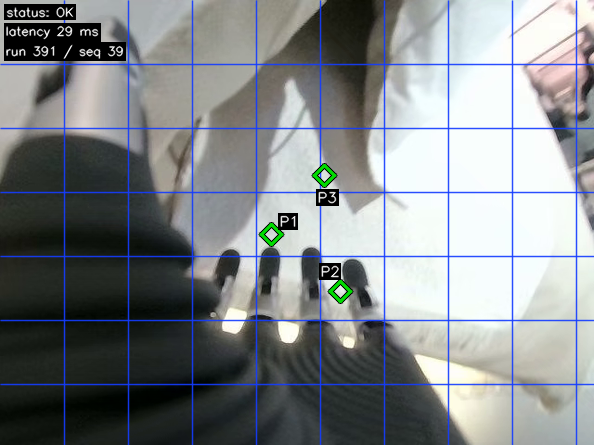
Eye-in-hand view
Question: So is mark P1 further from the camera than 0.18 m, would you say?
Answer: yep

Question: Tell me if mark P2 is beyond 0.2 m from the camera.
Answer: yep

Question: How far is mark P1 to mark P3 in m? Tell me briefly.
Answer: My estimate is 0.104 m.

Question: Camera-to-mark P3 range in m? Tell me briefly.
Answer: It's 0.372 m away.

